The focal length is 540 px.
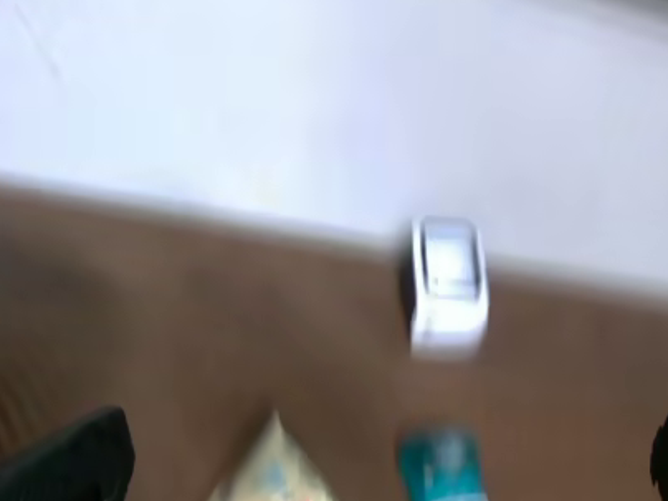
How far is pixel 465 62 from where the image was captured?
527 millimetres

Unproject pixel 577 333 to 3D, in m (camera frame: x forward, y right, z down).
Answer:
(0.716, 0.340, 0.115)

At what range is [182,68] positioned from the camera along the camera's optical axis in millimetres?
552

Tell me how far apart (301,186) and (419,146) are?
14.8cm

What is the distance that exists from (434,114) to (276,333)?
298 millimetres

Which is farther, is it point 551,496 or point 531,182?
point 531,182

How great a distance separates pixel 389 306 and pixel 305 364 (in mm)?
142

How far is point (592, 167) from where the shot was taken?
0.605 metres

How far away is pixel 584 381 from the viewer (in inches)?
25.92

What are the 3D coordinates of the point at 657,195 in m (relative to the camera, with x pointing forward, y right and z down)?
(0.631, 0.404, -0.068)

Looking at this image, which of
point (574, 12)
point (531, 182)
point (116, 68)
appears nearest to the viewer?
point (574, 12)

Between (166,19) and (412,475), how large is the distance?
495 millimetres

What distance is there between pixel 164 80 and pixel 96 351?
11.07 inches

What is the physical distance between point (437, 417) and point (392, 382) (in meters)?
0.062

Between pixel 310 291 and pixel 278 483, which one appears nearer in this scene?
pixel 278 483

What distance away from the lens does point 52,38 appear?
1.782ft

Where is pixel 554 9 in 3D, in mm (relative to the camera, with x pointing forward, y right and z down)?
(488, 210, -230)

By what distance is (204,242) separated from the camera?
697mm

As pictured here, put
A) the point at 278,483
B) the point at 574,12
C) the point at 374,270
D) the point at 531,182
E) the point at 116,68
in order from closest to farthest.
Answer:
the point at 278,483 → the point at 574,12 → the point at 116,68 → the point at 531,182 → the point at 374,270

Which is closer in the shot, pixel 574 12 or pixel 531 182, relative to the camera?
pixel 574 12

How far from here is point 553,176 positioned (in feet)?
2.026

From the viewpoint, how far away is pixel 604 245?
69.5 centimetres

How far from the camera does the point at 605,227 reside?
67.0 cm
